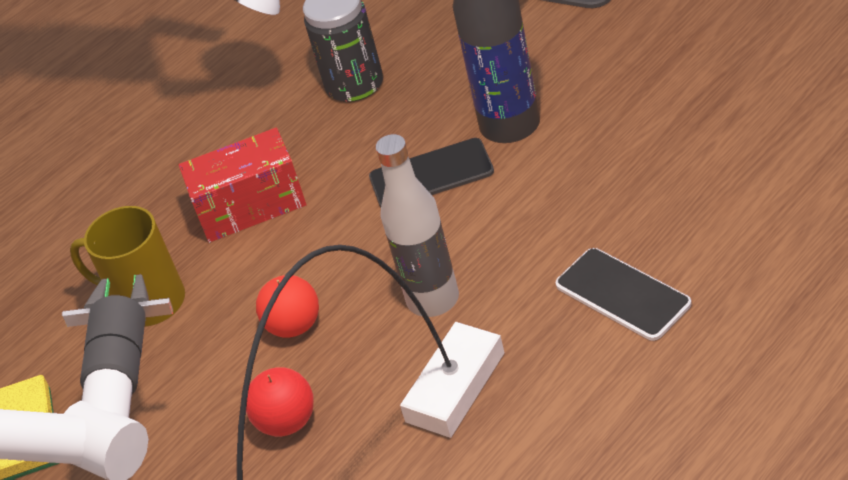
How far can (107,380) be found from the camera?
147.6cm

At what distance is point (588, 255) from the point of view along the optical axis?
1.719 m

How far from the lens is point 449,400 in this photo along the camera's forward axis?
1.582m

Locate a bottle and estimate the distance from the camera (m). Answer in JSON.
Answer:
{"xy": [415, 232], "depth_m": 1.618}

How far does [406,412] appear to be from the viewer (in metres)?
1.596

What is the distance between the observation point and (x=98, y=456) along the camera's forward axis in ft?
4.638

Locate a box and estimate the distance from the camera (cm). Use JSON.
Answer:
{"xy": [242, 184], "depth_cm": 181.9}

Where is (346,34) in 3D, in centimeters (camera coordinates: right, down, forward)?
(-9.5, -25.2, 191.3)

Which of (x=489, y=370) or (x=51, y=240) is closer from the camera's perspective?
(x=489, y=370)

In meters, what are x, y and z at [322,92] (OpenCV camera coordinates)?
(-0.132, -0.191, 2.018)

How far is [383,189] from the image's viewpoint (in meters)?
1.856

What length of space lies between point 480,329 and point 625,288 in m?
0.162

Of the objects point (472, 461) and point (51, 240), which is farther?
point (51, 240)

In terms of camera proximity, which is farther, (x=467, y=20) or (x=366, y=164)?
(x=366, y=164)

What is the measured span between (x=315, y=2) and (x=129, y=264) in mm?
430

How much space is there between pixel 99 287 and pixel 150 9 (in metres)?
0.737

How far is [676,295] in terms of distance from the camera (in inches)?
65.13

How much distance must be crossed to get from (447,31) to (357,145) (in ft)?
0.759

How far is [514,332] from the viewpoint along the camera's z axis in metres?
1.672
